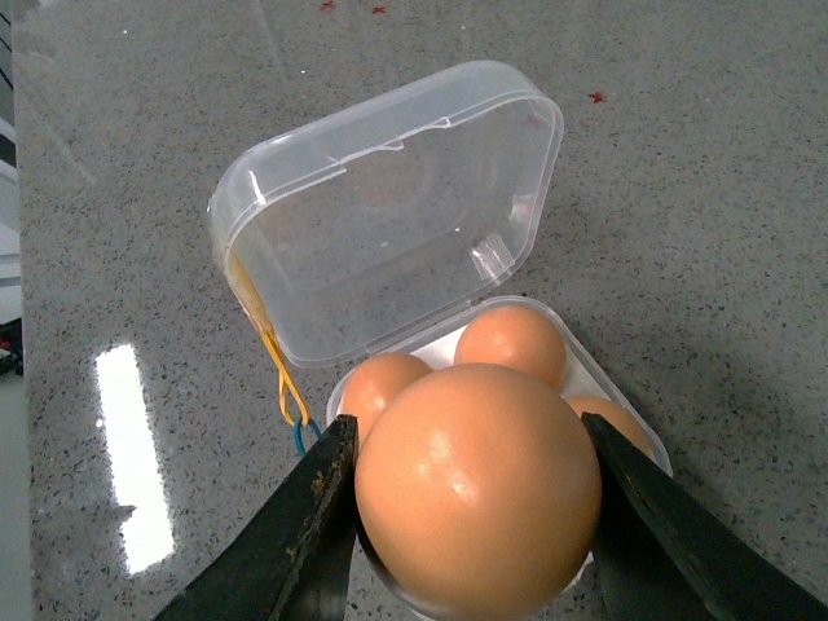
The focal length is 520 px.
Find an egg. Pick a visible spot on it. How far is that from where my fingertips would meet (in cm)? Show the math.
Where the fingertips would meet: at (455, 432), depth ~ 10.0 cm
Egg: at (479, 478), depth ~ 7.6 cm
Ahead = object depth - fingertip depth = 7.6 - 10.0 = -2.4 cm
Right of the fingertips ~ 0.2 cm
Down from the fingertips ~ 0.1 cm
Distance = sqrt(ahead**2 + right**2 + down**2) = sqrt((-2.4)**2 + 0.2**2 + 0.1**2) = 2.4 cm
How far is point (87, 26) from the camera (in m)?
0.490
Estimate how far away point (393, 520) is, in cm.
7.8
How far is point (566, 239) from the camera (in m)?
0.283
